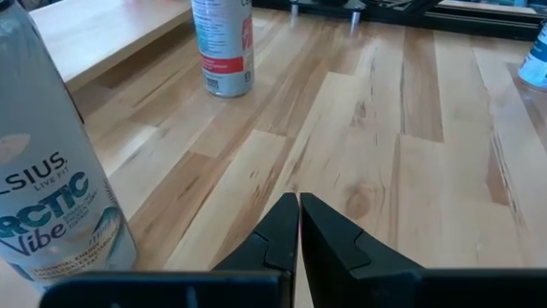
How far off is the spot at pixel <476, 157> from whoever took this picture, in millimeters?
276 millimeters
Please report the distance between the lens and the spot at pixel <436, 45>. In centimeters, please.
46.0 centimeters
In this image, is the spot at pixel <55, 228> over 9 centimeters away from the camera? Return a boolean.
true
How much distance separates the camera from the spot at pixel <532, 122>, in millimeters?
317 millimeters
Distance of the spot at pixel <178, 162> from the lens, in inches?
10.5 inches
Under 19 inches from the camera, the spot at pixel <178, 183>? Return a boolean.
true
